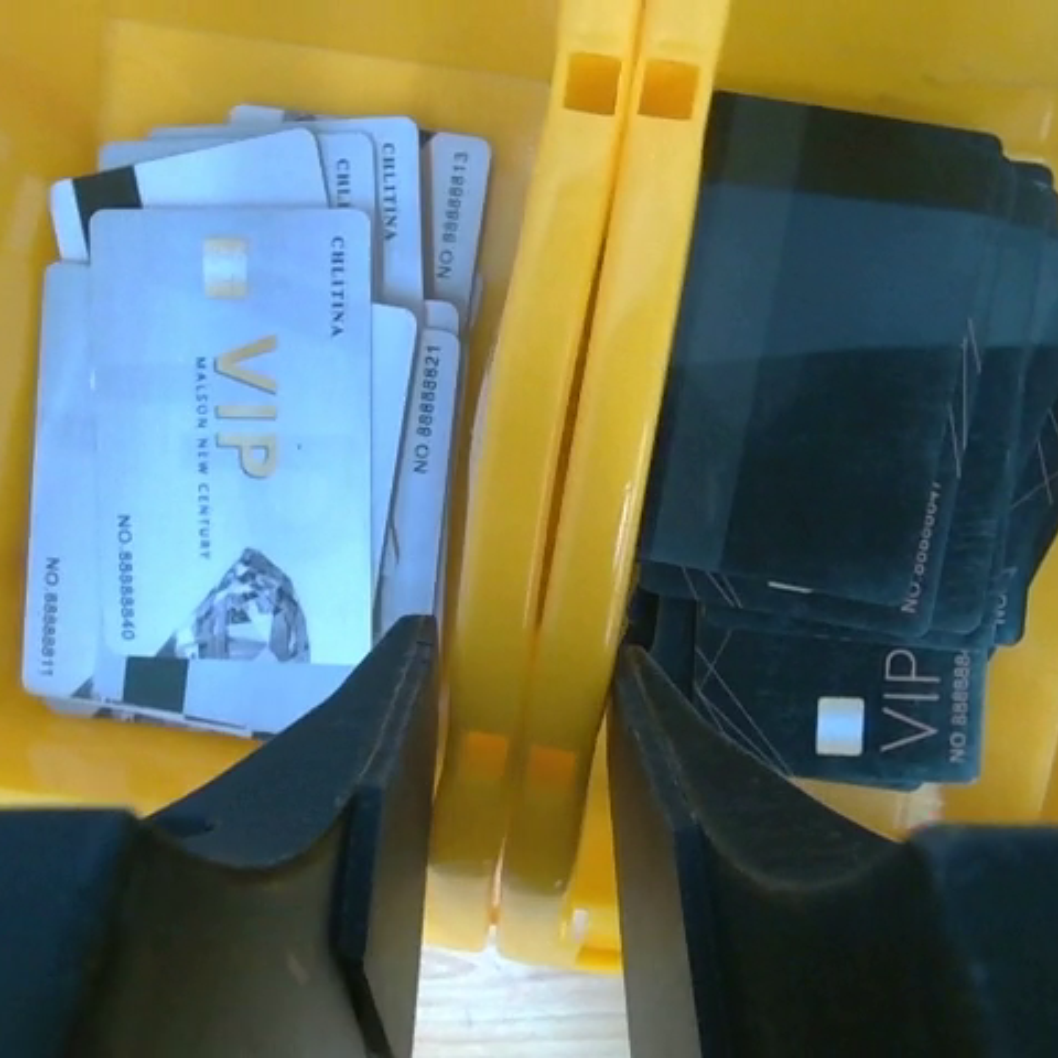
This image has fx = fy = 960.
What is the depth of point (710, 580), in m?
0.174
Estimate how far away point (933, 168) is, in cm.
16.4
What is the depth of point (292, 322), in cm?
17.4
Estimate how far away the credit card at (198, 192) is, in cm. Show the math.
Real span: about 5.3 cm
Edges: (56, 225), (320, 165)
Span in the image = sqrt((320 - 56)^2 + (225 - 165)^2) = 271 px
Distance from the camera = focal length * real span / span in the image = 960 * 5.3 / 271 = 18.8 cm
